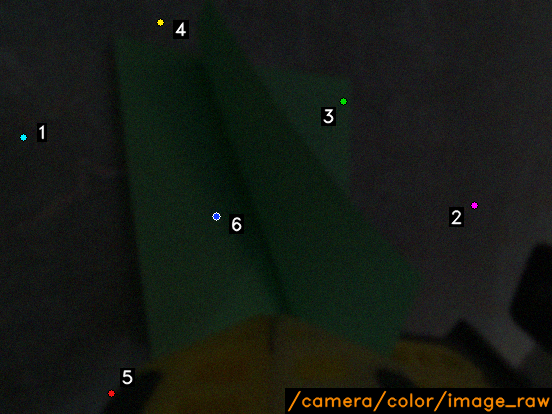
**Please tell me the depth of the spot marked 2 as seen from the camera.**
0.270 metres.

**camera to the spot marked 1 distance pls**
0.074 metres.

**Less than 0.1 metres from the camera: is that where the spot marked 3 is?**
No.

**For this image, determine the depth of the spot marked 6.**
0.104 metres.

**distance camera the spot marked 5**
0.094 metres.

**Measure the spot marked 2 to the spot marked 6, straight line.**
0.245 metres.

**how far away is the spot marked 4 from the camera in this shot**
0.090 metres.

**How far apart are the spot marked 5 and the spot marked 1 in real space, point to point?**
0.071 metres.

